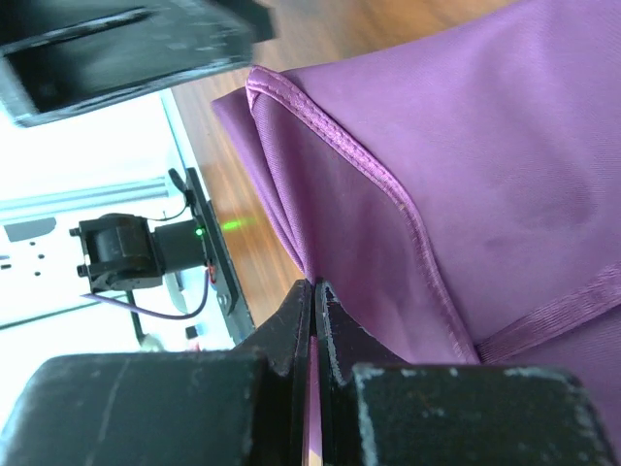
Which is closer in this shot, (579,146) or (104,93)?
(579,146)

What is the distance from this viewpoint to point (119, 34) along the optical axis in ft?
0.411

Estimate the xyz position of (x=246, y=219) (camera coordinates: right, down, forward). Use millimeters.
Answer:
(-67, -18, 358)

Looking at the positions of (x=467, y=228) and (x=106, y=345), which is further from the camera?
(x=106, y=345)

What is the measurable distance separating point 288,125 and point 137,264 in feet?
1.153

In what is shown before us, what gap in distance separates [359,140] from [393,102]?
0.059 ft

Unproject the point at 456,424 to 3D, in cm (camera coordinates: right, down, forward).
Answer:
(1.1, 1.5, 3.0)

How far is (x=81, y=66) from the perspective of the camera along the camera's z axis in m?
0.128

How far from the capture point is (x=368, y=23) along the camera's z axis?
151mm

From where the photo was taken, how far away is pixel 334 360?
0.073 m

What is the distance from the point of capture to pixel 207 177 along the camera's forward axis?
473 mm

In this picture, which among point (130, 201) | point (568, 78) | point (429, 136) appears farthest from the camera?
point (130, 201)

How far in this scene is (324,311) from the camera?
4.17 inches

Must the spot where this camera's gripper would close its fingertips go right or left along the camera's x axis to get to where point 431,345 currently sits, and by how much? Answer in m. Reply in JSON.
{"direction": "right", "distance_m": 0.044}

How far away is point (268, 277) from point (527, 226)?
0.257 m

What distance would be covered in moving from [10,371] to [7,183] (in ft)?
5.671

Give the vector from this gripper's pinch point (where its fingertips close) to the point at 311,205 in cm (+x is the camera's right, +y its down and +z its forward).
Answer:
(-0.1, -3.0, -1.0)

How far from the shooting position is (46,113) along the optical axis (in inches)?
4.95

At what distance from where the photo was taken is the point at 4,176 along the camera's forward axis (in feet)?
2.162

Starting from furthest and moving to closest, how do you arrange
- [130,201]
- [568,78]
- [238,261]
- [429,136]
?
[130,201], [238,261], [429,136], [568,78]

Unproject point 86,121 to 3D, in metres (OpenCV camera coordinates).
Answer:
(-0.383, -0.194, 0.625)

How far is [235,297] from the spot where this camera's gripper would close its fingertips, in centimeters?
32.1

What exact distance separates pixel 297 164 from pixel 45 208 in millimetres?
757

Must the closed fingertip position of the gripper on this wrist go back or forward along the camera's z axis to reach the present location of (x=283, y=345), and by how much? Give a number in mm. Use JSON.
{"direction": "back", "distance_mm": 67}

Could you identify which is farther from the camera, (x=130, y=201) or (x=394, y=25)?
(x=130, y=201)

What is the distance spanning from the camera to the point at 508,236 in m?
0.113

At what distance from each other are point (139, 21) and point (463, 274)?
0.136m
